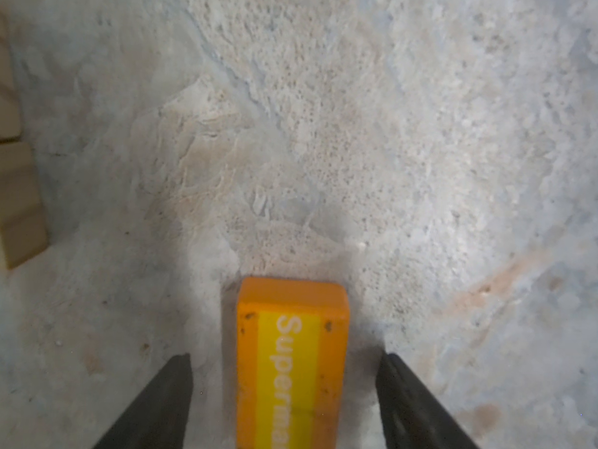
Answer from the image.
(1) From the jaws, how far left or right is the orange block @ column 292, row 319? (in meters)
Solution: 0.002 m right.
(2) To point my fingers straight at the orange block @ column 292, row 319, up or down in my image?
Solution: Up.
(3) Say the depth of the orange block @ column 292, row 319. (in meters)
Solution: Around 0.080 m.
